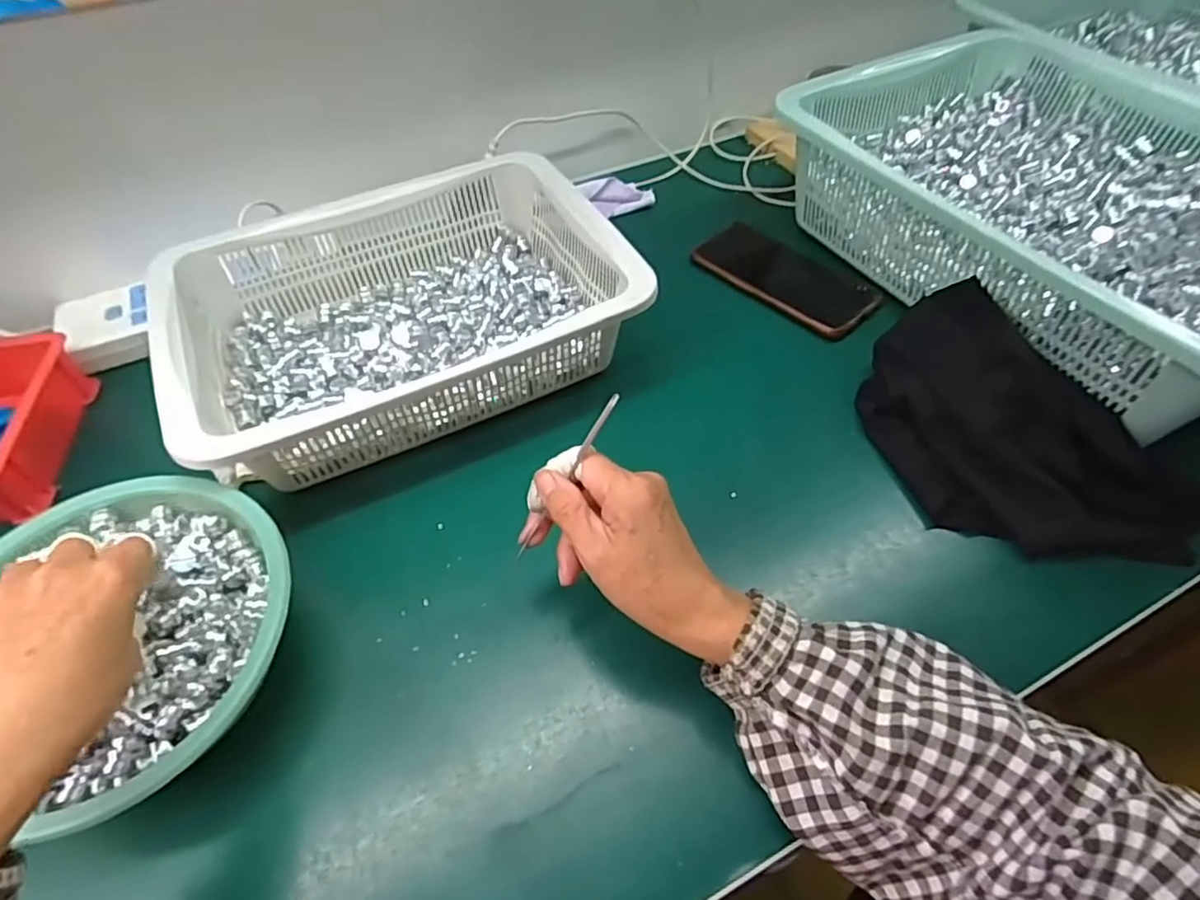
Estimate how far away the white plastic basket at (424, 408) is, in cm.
51.4
